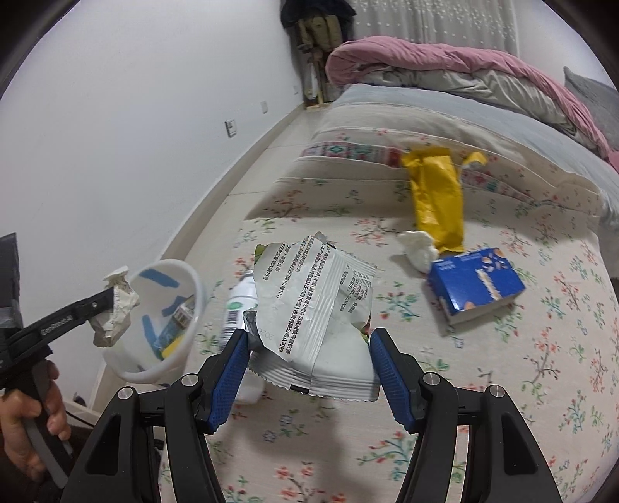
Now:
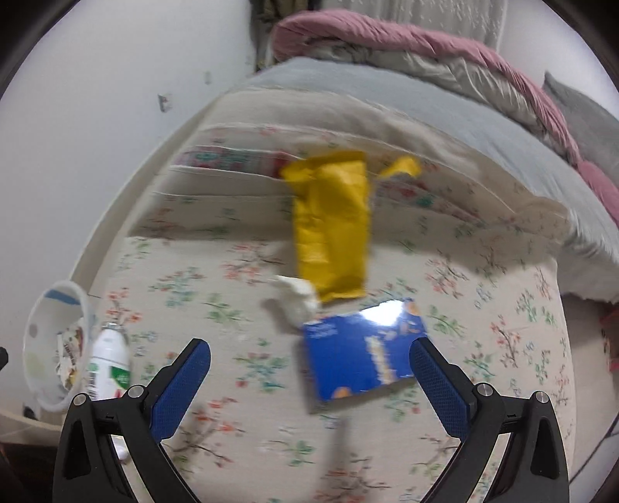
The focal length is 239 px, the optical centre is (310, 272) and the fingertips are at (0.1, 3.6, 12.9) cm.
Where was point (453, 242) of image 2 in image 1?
[515, 220]
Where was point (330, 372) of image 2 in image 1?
[457, 292]
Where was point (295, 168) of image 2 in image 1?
[408, 158]
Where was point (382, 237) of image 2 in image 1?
[465, 215]
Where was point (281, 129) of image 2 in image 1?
[389, 131]
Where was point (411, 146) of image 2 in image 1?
[477, 144]
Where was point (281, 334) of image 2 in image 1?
[410, 278]
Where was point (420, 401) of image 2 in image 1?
[517, 326]
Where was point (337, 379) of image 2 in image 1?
[463, 297]
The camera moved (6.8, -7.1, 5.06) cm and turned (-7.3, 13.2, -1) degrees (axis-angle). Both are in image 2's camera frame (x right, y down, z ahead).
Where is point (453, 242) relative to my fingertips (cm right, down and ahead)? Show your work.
In image 1: (515, 220)
Lens distortion: too large to triangulate
Estimated depth ≈ 24.4 cm
Right of the camera ≈ 16.9 cm
Down from the camera ≈ -3.5 cm
Offset = (right, down, depth) - fingertips = (16.9, -3.5, 24.4) - (0.1, 3.6, 12.9) = (16.8, -7.1, 11.5) cm
Between the fingers? no
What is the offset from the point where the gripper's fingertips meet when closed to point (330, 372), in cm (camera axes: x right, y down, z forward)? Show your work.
In image 1: (457, 292)
Lens distortion: large, but it has little effect on this depth
Without the rotation = (457, 292) rotated by (7.3, -13.2, 1) degrees = (389, 263)
Shift in y = 263 - 372 = -109 px
Pixels from centre = 263 - 272 = -9 px
Depth = (focal length · move down - pixels from centre · move ahead) / shift = (239 · (-7.1) - (-9) · 5.06) / (-109) = (-1696.9 - (-45.54)) / (-109) = -1651.36 / (-109) = 15.2 cm
Right of the camera ≈ 1.3 cm
Down from the camera ≈ 6.7 cm
Offset = (right, down, depth) - fingertips = (1.3, 6.7, 15.2) - (0.1, 3.6, 12.9) = (1.2, 3.1, 2.3) cm
Between the fingers? no
